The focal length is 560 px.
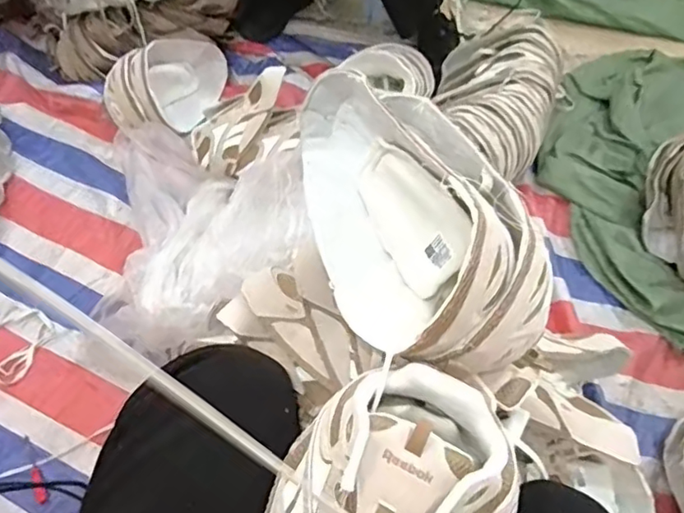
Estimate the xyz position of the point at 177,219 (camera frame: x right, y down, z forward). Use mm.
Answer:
(-271, -61, 925)

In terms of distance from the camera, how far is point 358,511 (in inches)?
14.09

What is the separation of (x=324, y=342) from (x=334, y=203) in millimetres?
125

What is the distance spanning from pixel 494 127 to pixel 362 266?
578 mm

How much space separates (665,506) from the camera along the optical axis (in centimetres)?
76.9

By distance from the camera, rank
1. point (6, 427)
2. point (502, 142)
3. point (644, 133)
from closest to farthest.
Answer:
point (6, 427) < point (502, 142) < point (644, 133)

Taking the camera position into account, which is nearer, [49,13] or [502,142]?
[502,142]

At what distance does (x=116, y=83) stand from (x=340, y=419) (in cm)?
92.6

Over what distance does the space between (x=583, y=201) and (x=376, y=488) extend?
80.1 cm

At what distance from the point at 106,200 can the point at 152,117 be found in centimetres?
18.1

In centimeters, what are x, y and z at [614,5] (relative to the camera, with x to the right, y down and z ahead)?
(71.3, -65.7, 147.3)

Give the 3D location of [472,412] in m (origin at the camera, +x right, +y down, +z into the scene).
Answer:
(0.090, 0.107, 0.388)

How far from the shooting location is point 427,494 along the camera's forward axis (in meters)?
0.357

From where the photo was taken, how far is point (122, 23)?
114.6 centimetres

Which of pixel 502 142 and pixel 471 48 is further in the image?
pixel 471 48

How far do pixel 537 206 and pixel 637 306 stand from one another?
0.252 metres

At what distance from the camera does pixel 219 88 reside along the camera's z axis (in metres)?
1.245

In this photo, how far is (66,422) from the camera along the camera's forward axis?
33.36 inches

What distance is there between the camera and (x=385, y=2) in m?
1.123

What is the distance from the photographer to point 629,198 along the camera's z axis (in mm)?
1012

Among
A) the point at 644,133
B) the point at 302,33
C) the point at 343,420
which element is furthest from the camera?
the point at 302,33

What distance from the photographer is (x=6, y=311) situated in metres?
0.929
